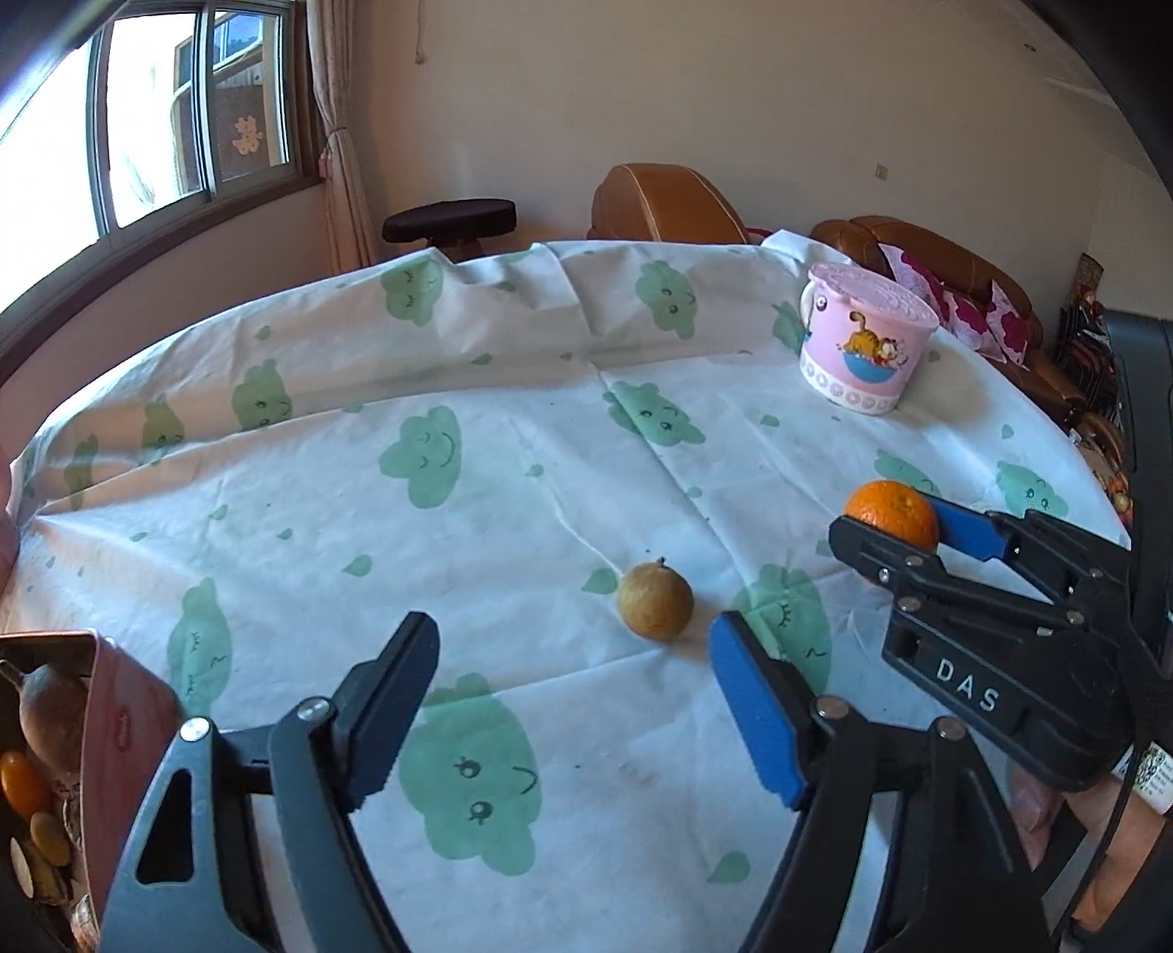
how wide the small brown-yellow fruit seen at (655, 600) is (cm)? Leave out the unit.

2.9

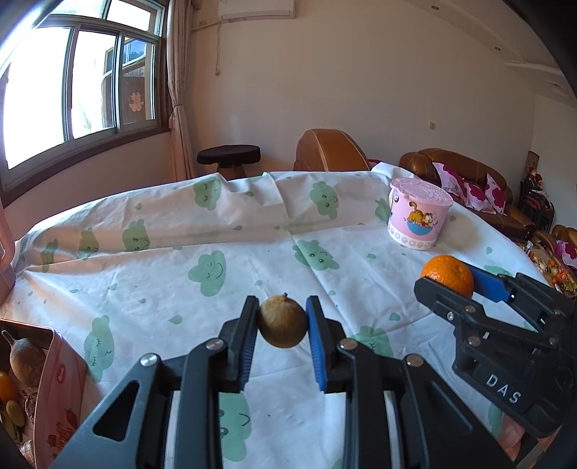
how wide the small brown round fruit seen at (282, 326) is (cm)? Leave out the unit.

2.4

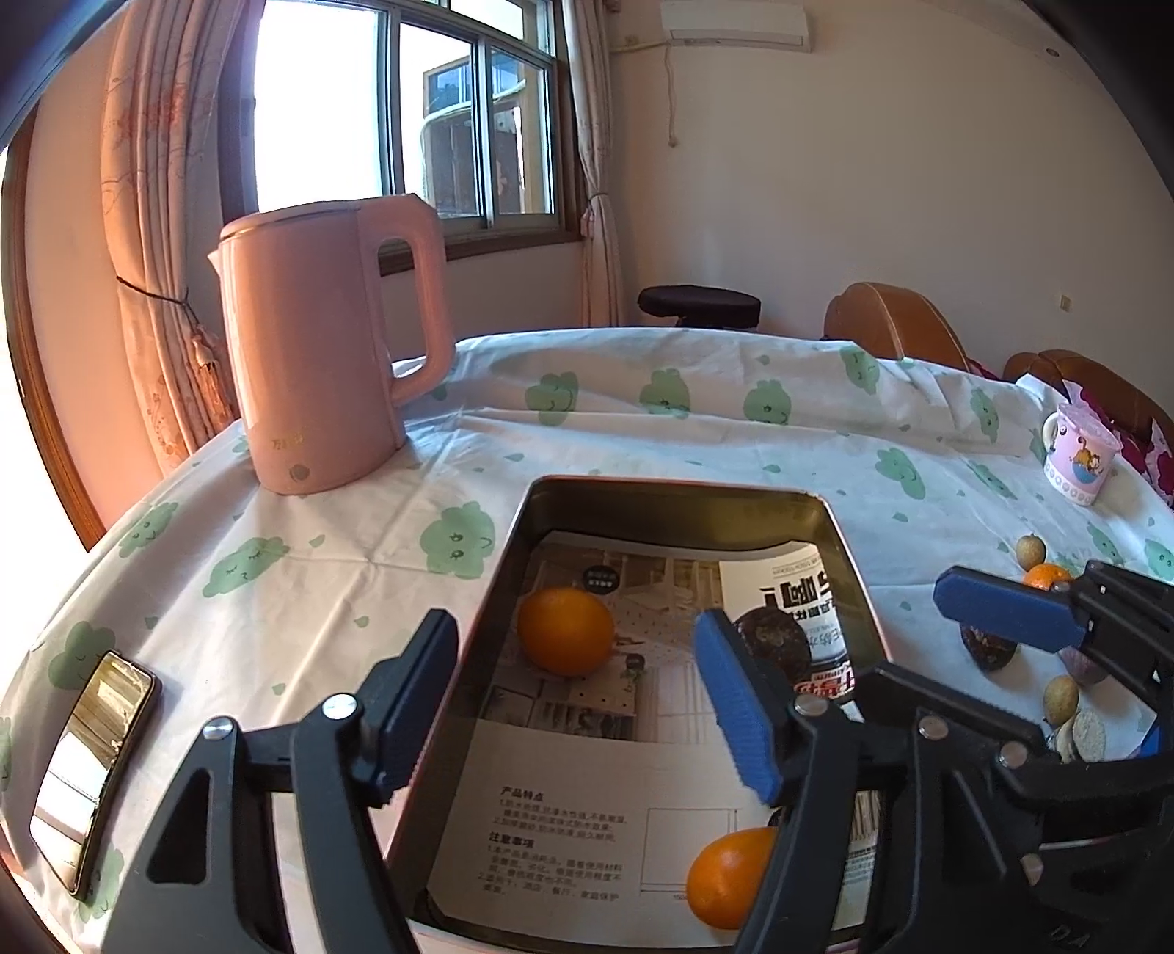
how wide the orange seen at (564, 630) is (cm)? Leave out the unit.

3.9

